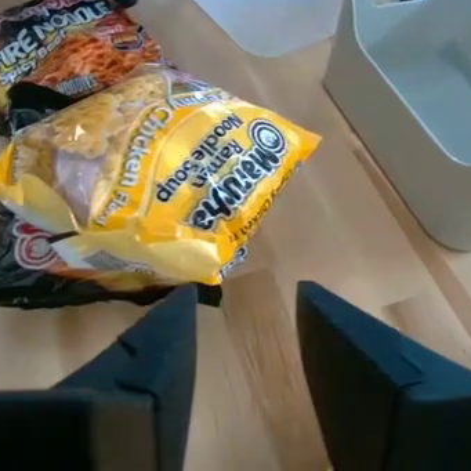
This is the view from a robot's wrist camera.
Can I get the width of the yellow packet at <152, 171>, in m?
0.105 meters
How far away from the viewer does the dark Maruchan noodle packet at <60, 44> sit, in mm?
300 millimeters
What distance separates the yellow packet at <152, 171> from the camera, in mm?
204 millimeters
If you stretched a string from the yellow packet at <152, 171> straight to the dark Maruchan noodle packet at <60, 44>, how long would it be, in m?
0.155 meters
